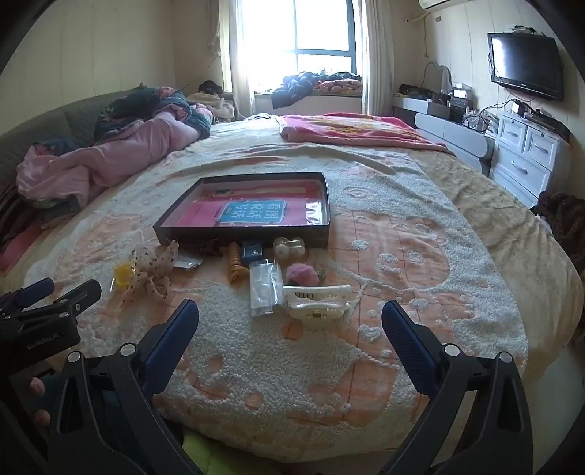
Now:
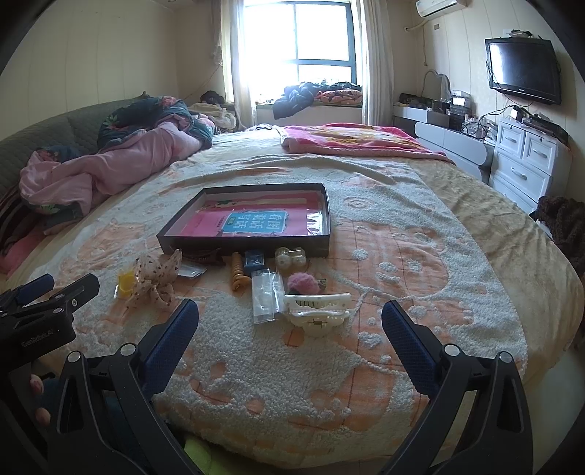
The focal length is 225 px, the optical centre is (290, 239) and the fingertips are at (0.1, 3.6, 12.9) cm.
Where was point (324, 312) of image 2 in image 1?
[324, 304]
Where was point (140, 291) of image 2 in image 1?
[136, 284]
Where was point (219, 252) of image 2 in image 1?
[216, 242]
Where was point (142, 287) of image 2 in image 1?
[138, 279]
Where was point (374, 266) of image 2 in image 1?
[375, 257]
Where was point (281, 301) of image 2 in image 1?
[279, 293]
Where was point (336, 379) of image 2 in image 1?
[335, 373]
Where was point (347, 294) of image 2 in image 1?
[347, 286]
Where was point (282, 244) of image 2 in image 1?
[281, 234]
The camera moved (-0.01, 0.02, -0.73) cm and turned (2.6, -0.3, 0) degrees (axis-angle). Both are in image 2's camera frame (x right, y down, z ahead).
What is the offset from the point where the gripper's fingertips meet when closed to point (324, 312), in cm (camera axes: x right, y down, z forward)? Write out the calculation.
Match in image 1: (324, 304)
Lens distortion: small
Corrected for the turn = (324, 304) rotated by (-2.6, 0.3, 0) degrees = (326, 315)
Disparity in y = 315 - 312 = 3 px, too small to triangulate
Depth: about 22.3 cm
Right of the camera: about 3.6 cm
Down from the camera: about 7.5 cm
From the fingertips = (right, down, depth) - fingertips = (3.6, 7.5, 22.3) - (0.1, 3.6, 12.9) = (3.5, 3.9, 9.4) cm
Between the fingers? no
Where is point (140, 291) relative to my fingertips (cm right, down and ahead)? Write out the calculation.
Match in image 1: (136, 284)
Lens distortion: too large to triangulate
Depth: about 24.9 cm
Right of the camera: about -20.2 cm
Down from the camera: about 7.0 cm
From the fingertips = (right, down, depth) - fingertips = (-20.2, 7.0, 24.9) - (0.1, 3.6, 12.9) = (-20.3, 3.4, 12.0) cm
Between the fingers? no
